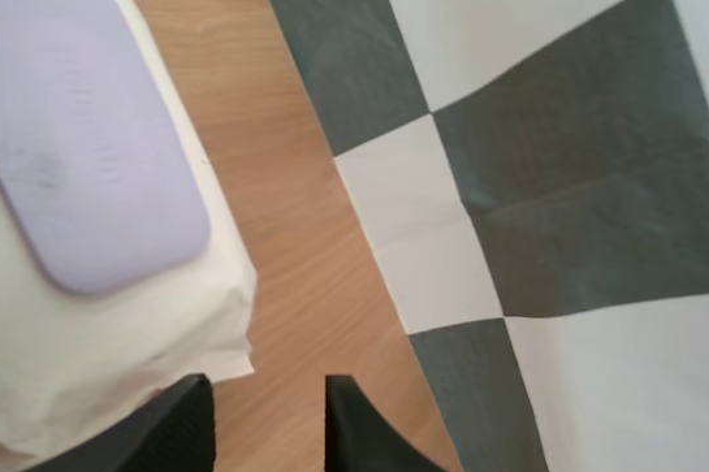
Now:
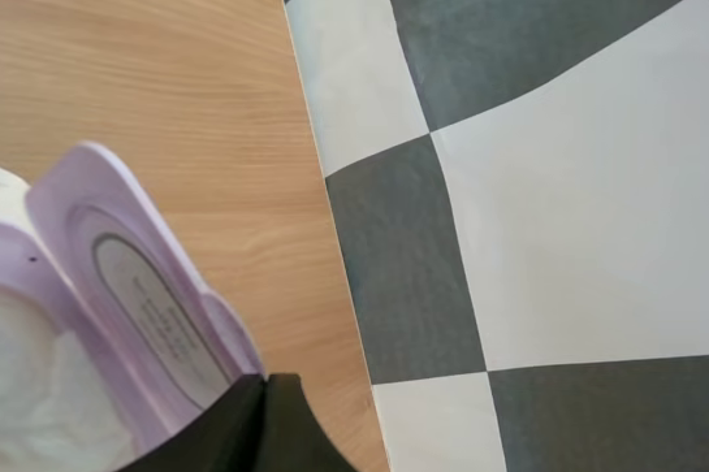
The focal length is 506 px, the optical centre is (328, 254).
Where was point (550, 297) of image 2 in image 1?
[475, 24]
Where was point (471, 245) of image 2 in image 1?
[402, 0]
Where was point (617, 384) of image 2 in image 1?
[535, 76]
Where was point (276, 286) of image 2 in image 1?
[234, 66]
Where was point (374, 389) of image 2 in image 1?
[336, 160]
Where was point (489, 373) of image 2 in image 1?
[433, 114]
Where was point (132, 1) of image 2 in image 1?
out of view
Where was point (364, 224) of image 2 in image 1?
[302, 8]
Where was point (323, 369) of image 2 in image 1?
[289, 141]
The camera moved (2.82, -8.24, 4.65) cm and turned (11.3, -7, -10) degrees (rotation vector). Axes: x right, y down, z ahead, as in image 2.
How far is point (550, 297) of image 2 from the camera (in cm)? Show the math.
Match in image 1: (475, 24)
Lens distortion: small
Corrected for the turn = (475, 24) rotated by (-11.3, 7, 10) degrees = (562, 161)
Disparity in y = 161 - 297 = -136 px
Pixels from centre = 161 - 254 = -93 px
Depth = (focal length · move down - pixels from centre · move ahead) / disparity = (506 · (-8.24) - (-93) · 4.65) / (-136) = (-4169.44 - (-432.45)) / (-136) = -3736.99 / (-136) = 27.5 cm
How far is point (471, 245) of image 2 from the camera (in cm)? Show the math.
Match in image 1: (402, 0)
Lens distortion: small
Corrected for the turn = (402, 0) rotated by (-11.3, 7, 10) degrees = (492, 130)
Disparity in y = 130 - 245 = -115 px
Pixels from centre = 130 - 254 = -124 px
Depth = (focal length · move down - pixels from centre · move ahead) / disparity = (506 · (-8.24) - (-124) · 4.65) / (-115) = (-4169.44 - (-576.6)) / (-115) = -3592.84 / (-115) = 31.2 cm
